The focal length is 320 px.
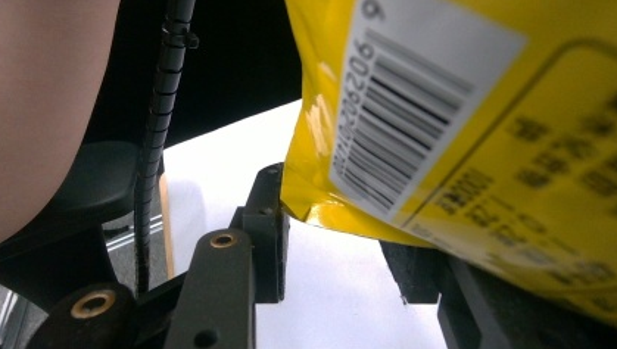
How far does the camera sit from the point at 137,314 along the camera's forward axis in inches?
2.48

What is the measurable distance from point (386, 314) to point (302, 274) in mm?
62

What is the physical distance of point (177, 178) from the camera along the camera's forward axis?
0.324 meters

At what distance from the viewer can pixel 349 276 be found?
0.219 meters

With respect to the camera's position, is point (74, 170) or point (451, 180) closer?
point (451, 180)

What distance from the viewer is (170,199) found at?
305mm

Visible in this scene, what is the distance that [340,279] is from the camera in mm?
218

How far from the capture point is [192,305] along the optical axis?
55mm

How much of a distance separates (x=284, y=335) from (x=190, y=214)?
0.465 feet

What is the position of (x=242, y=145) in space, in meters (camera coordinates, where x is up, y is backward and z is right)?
(0.032, -0.343, -0.071)

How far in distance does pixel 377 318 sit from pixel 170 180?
238mm

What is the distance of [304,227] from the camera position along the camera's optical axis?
0.253m

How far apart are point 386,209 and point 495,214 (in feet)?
0.062

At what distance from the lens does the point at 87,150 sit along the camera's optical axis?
0.858 feet

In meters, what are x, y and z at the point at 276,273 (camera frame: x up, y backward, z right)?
(-0.025, -0.080, -0.008)

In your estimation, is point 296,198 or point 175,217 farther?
point 175,217

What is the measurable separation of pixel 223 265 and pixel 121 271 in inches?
46.05

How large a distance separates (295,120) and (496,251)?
305mm

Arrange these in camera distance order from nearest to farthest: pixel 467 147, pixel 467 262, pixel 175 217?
pixel 467 147 → pixel 467 262 → pixel 175 217

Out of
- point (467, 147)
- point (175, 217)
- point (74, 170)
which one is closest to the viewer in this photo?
point (467, 147)

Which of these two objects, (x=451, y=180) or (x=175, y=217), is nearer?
(x=451, y=180)

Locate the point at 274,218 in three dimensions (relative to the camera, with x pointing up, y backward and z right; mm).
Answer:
(-11, -79, -8)

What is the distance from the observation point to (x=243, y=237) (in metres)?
0.073
